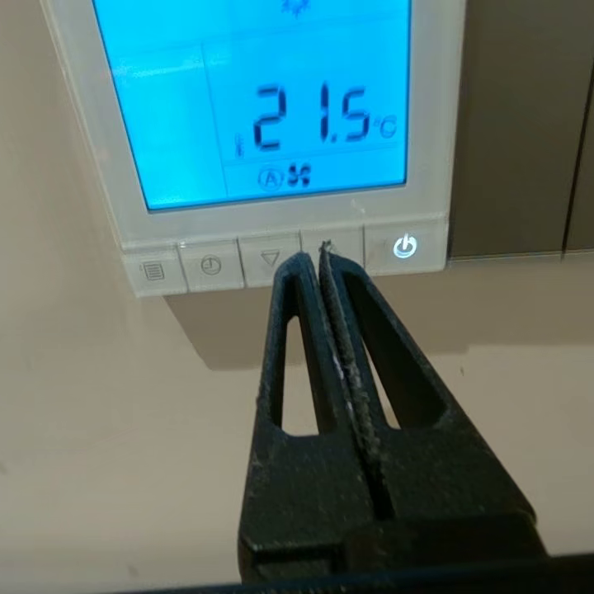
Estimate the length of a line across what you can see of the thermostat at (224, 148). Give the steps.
Physical span ≈ 8.7 cm
Edges: (91, 148), (453, 148)
Span in pixels = 453 - 91 = 362 px
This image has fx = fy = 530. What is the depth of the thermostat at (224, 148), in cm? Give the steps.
Depth = focal length × physical span / span in pixels = 530 × 8.7 / 362 = 12.7 cm
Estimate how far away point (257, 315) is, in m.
0.178
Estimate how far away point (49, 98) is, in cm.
14.3
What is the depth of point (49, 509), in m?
0.252
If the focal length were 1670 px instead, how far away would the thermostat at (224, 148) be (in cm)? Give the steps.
Depth = focal length × physical span / span in pixels = 1670 × 8.7 / 362 = 40.1 cm
